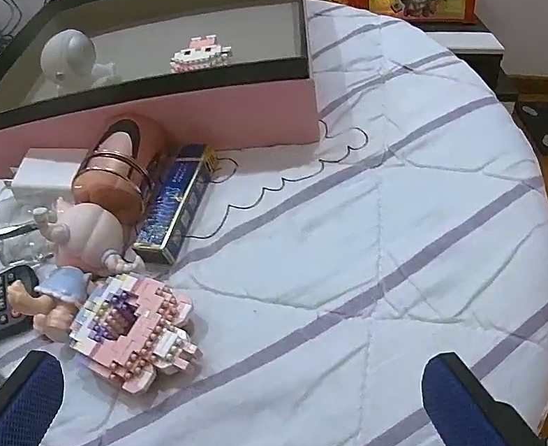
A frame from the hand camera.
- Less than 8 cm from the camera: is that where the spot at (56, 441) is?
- no
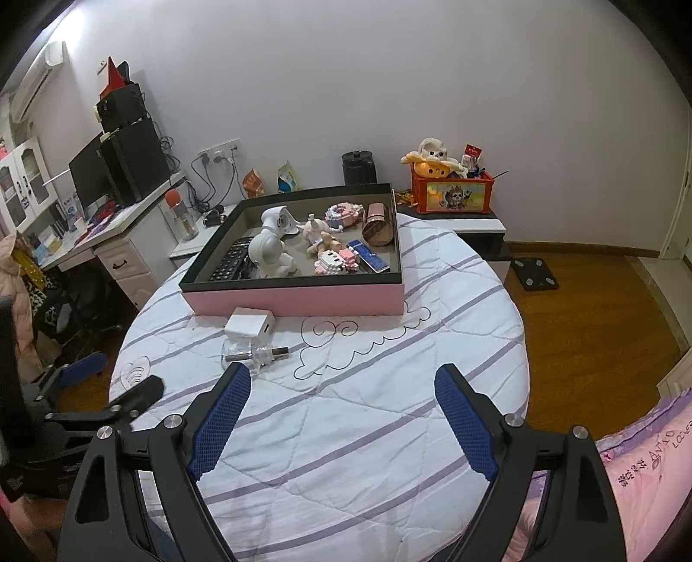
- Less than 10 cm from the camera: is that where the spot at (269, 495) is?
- no
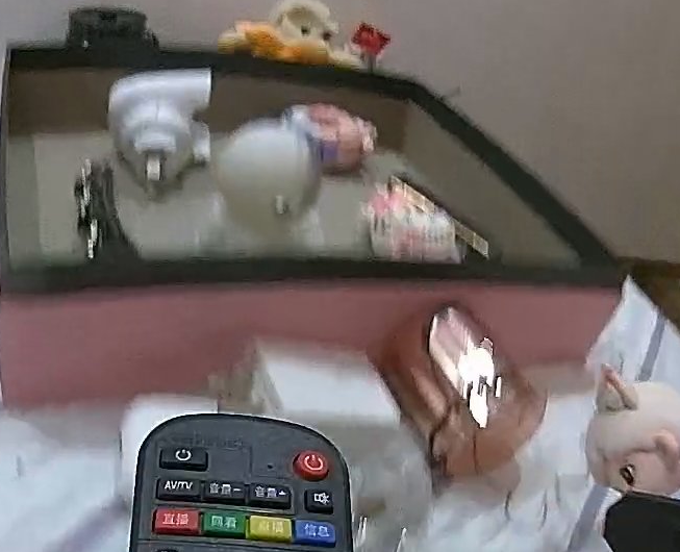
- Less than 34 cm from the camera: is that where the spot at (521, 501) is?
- yes
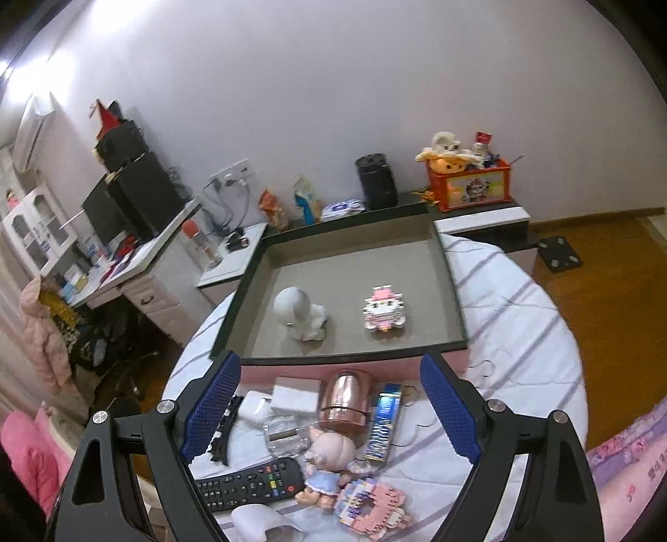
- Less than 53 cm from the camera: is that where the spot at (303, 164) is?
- no
